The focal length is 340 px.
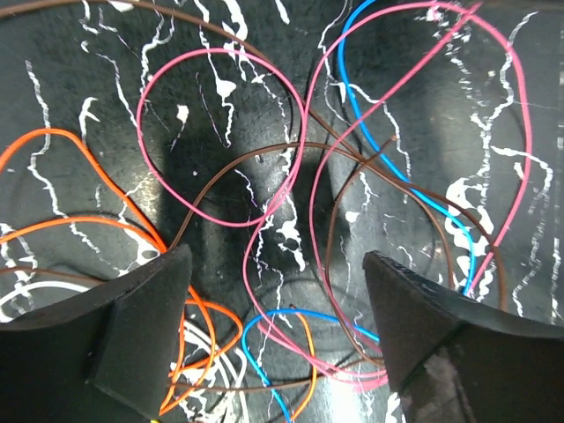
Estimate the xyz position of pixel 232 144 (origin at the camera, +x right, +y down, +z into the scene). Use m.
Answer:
(-0.023, -0.031, 0.152)

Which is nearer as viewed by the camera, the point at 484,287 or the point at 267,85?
the point at 267,85

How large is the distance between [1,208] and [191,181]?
81 mm

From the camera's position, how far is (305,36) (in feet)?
0.478

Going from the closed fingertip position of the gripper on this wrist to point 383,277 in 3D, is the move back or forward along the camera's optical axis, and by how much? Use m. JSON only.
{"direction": "back", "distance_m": 0.029}

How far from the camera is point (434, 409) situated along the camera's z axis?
81 mm

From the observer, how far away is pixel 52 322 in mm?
64

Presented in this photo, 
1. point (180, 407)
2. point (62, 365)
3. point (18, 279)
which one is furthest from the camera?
point (180, 407)

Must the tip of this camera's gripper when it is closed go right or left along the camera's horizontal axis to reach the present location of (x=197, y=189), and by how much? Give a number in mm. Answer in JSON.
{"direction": "left", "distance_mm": 37}

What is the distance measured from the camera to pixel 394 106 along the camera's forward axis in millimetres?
158

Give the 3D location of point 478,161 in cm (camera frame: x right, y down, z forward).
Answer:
(9.7, -2.6, 17.0)

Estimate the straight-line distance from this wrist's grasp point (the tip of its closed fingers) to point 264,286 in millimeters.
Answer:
28

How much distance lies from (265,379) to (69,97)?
16.2 centimetres

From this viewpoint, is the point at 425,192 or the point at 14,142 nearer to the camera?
the point at 14,142

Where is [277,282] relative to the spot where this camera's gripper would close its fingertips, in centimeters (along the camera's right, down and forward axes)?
(-0.1, 1.4, 2.1)

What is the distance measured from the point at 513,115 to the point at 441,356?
0.143 metres

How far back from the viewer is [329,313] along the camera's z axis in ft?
0.586

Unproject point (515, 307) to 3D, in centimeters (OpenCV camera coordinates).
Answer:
(13.3, 5.3, 19.4)

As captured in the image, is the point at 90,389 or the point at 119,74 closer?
the point at 90,389

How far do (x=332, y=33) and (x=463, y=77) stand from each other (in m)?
0.065

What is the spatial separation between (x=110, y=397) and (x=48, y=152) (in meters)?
0.111

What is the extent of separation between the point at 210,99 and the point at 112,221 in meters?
0.069

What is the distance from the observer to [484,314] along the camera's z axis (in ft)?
0.261

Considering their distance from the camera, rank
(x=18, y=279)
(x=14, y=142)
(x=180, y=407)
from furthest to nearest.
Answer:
1. (x=180, y=407)
2. (x=18, y=279)
3. (x=14, y=142)

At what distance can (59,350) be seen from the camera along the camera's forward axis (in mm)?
60

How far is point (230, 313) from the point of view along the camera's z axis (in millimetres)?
165

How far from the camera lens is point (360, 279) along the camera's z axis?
17.6cm
